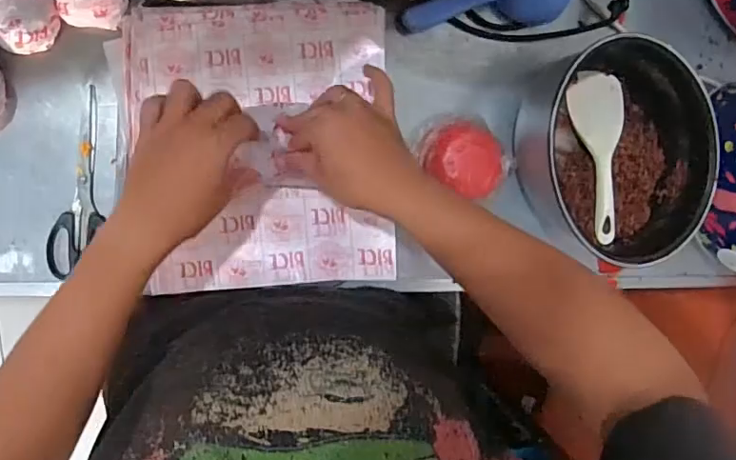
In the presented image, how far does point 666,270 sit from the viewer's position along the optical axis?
721 millimetres

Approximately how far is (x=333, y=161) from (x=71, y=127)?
29.5cm

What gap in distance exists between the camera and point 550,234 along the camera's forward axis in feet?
2.21

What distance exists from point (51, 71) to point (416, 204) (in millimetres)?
401

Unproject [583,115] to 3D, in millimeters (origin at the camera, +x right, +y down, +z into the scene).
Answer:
(252, -134, 641)

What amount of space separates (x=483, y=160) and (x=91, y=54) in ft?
1.36

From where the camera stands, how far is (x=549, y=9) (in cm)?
63.4

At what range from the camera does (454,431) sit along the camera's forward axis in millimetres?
312

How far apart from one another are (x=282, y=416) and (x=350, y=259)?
316mm

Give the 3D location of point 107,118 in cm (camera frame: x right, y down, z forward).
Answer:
(-26.4, -11.9, 55.5)

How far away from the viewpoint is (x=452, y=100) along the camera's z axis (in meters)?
0.64

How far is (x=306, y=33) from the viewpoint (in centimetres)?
56.9

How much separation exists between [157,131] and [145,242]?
0.09 metres

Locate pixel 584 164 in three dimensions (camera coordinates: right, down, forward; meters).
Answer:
(0.257, -0.080, 0.661)

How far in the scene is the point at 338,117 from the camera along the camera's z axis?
459 mm

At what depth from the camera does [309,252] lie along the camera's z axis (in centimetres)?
60.1

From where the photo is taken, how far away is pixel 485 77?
2.100 feet
